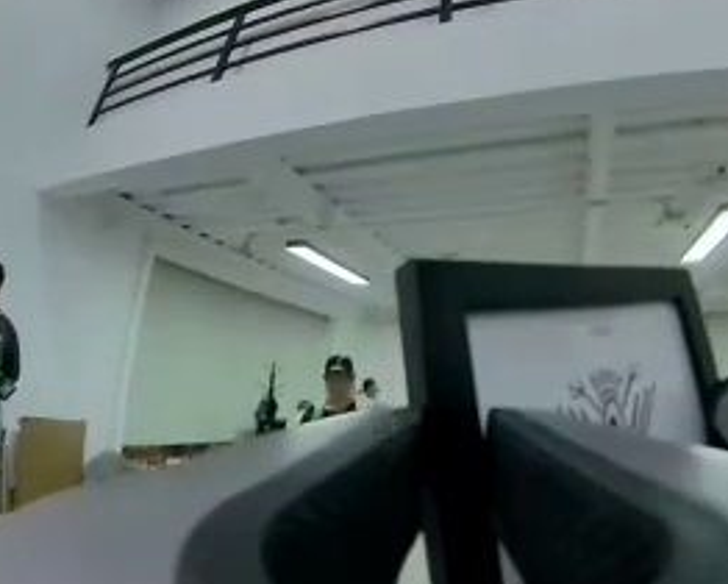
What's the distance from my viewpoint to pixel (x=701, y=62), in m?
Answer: 1.055 m
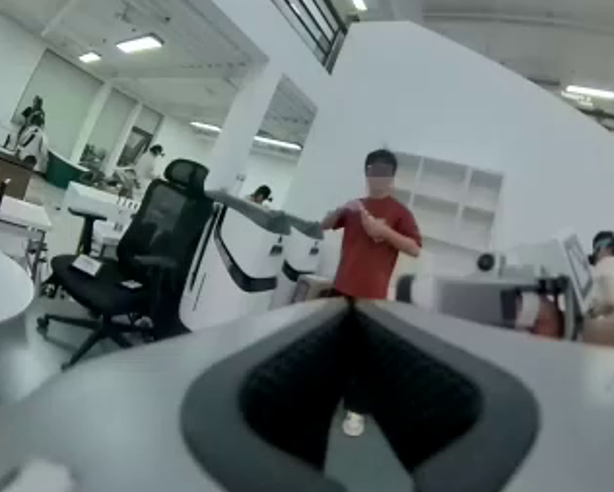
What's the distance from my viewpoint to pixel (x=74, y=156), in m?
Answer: 5.386 m
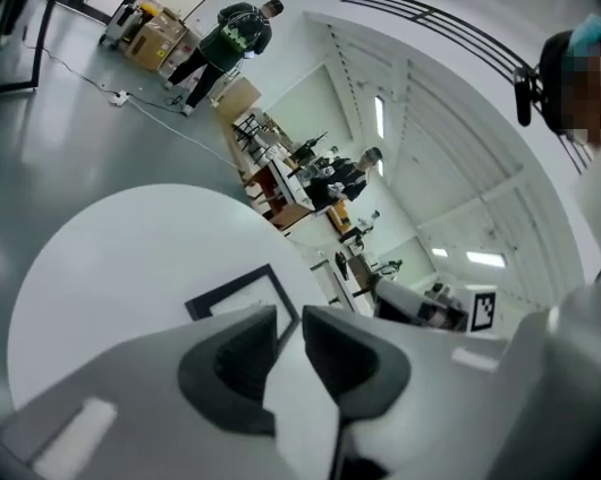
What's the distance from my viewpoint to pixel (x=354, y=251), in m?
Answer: 5.842 m
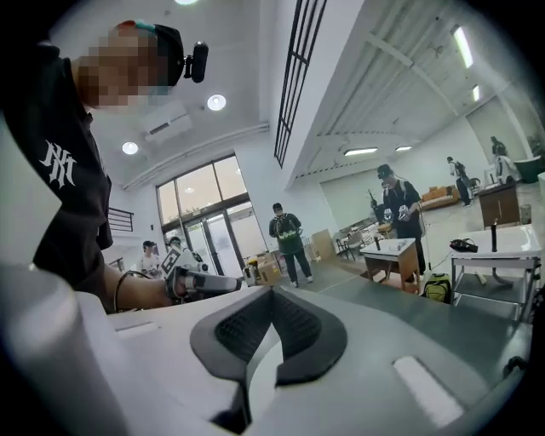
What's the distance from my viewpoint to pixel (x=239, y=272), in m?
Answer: 3.929 m
